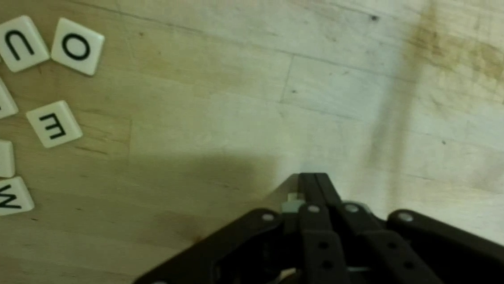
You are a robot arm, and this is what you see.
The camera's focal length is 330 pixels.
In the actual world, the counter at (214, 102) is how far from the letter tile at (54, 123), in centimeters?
Estimated: 7.6cm.

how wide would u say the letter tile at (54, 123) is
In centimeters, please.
2.0cm wide.

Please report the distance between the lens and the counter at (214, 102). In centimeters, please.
Looks like 15.8cm.

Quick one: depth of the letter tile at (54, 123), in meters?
About 0.154m from the camera.

